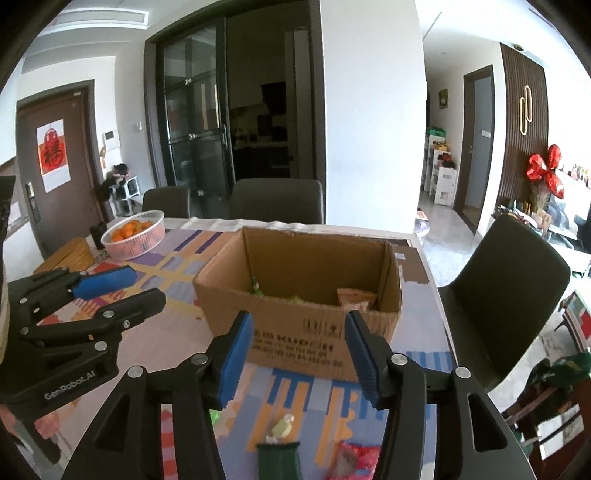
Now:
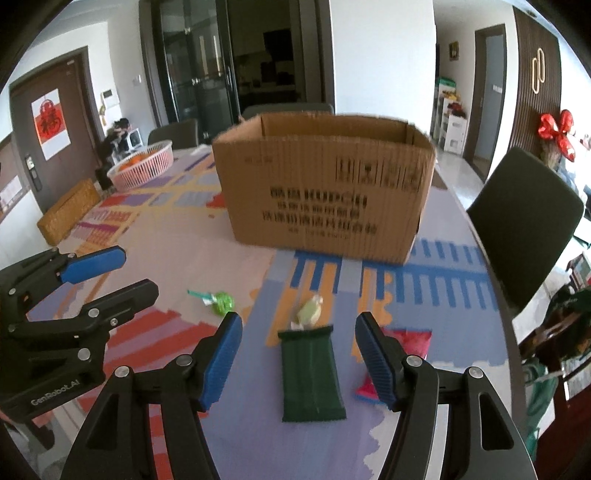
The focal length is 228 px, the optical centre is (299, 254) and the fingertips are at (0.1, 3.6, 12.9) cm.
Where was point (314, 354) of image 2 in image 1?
[284, 463]
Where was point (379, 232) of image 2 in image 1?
[345, 365]
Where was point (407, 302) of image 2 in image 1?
[368, 419]
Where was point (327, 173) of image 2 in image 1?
[296, 328]
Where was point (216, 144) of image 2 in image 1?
[196, 285]
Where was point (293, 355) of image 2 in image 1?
[267, 462]
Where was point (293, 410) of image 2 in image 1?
out of view
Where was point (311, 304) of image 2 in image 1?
[284, 421]
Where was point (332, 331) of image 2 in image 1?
[299, 445]
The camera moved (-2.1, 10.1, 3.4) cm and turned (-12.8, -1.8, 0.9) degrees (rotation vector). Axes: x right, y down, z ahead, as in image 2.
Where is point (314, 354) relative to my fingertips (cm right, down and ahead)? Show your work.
In image 1: (284, 463)
Lens distortion: too large to triangulate
Depth ~ 19.0 cm
Right of the camera ~ 1.4 cm
Down from the camera ~ 8.9 cm
Offset = (right, down, depth) - fingertips = (1.4, 8.9, 19.0) - (0.1, 3.6, 12.9) = (1.3, 5.3, 6.1) cm
Is that point where the fingertips would close? no
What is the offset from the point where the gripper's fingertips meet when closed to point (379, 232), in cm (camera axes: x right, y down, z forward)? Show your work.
In image 1: (345, 365)
Lens distortion: too large to triangulate
Depth ~ 23.7 cm
Right of the camera ~ 8.8 cm
Down from the camera ~ -2.4 cm
Offset = (right, down, depth) - fingertips = (8.8, -2.4, 23.7) - (0.1, 3.6, 12.9) = (8.7, -6.0, 10.8) cm
Is that point where the fingertips would close? no
